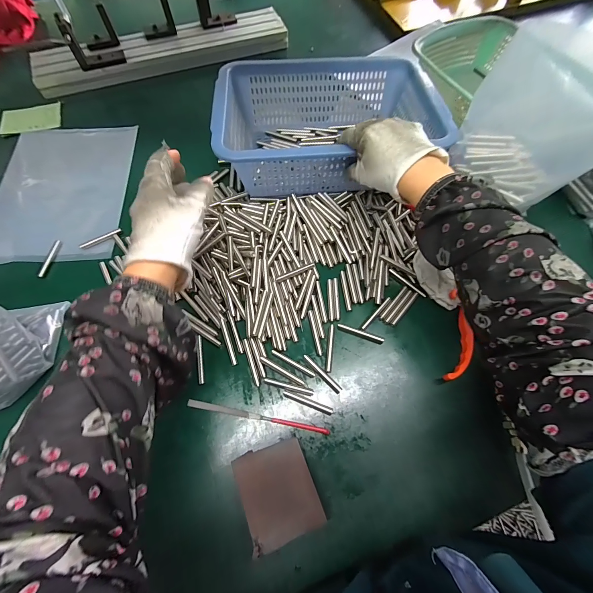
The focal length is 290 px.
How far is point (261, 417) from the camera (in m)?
0.318
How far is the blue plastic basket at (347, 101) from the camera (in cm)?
43.7
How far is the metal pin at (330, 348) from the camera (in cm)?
35.2
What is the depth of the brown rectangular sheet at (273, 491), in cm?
28.3
